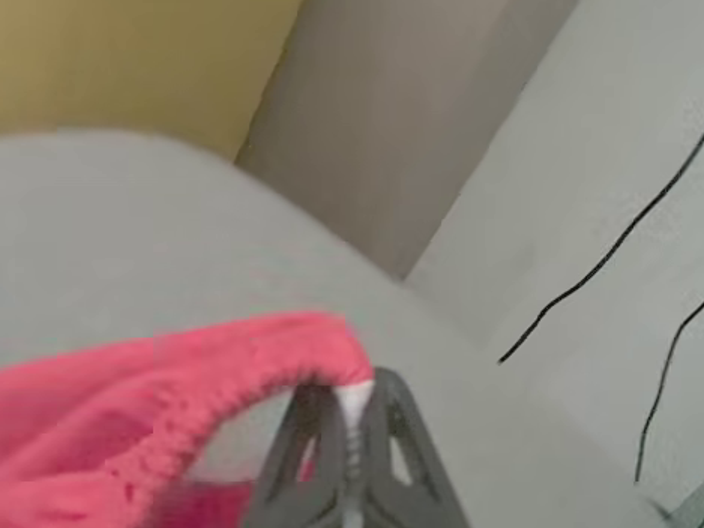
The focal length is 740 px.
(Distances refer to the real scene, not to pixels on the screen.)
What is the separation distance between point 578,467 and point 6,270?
1.195 ft

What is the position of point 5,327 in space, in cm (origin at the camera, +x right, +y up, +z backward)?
(-14.6, -2.7, -30.5)

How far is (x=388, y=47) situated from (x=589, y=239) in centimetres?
40.4

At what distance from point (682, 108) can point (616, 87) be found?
3.24 inches

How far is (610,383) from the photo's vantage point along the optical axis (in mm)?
1023

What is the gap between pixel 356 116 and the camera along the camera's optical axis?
2.630ft

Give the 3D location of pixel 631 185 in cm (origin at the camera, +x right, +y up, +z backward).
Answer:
(35.8, 10.0, -95.2)

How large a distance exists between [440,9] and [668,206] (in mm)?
412

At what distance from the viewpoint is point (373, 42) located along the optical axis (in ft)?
2.534

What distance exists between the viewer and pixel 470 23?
723mm

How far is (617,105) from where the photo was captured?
0.933 meters

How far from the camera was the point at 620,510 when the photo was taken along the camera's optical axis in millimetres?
460

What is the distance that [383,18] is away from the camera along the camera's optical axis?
0.762 m

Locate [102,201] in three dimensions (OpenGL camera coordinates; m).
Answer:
(-0.144, 0.036, -0.427)

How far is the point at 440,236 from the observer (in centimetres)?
107.2

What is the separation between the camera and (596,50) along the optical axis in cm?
92.8
